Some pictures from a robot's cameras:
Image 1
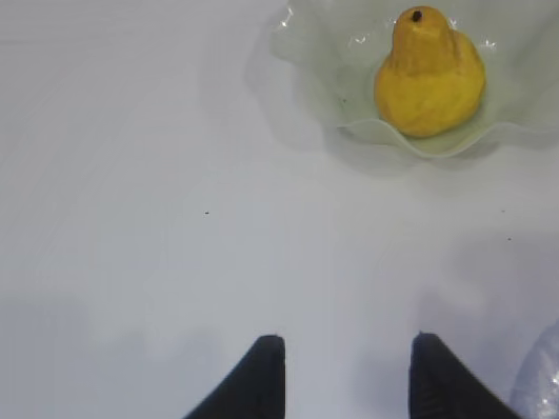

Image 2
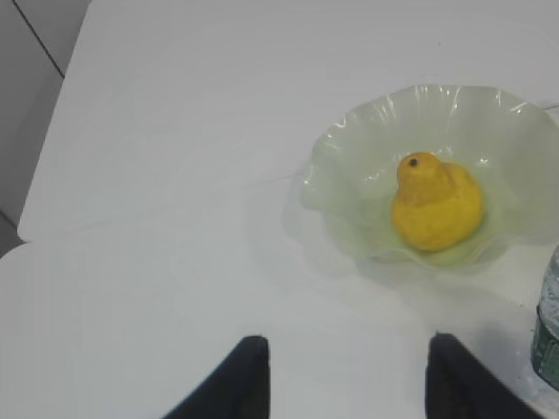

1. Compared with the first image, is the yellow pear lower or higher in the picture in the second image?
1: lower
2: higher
1
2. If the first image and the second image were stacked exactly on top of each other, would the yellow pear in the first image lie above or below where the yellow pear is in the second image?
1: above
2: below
1
